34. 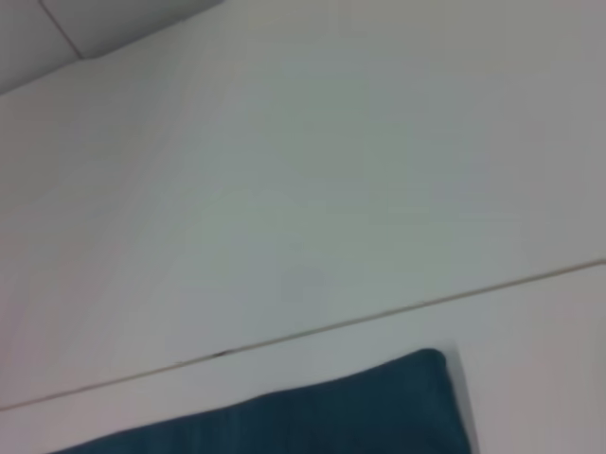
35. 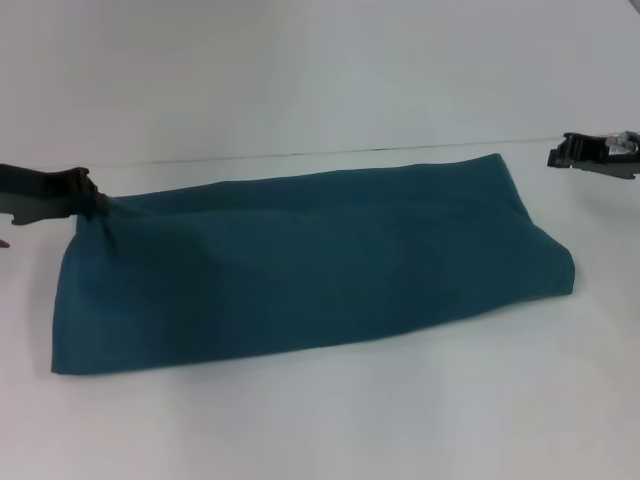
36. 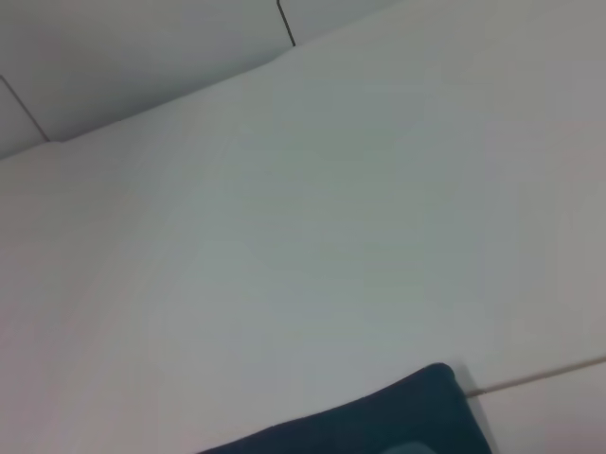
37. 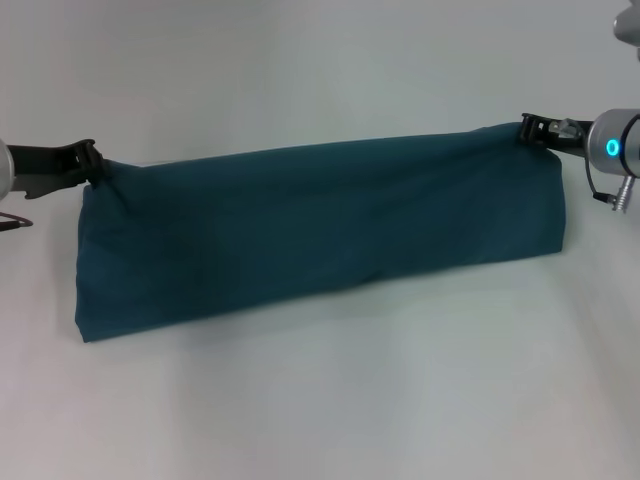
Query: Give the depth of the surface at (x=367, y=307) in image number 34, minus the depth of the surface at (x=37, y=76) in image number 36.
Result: -0.43 meters.
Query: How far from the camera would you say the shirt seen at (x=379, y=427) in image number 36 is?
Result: 0.31 meters.
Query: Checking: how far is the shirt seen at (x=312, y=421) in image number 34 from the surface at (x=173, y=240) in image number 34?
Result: 0.23 meters.
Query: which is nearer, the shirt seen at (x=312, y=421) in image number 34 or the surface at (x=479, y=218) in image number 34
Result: The shirt seen at (x=312, y=421) in image number 34.
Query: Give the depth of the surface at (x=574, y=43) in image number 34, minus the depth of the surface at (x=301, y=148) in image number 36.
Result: -0.13 meters.
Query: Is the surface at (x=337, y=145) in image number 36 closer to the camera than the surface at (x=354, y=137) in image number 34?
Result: No.
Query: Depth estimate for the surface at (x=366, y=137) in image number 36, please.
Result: 0.55 meters.
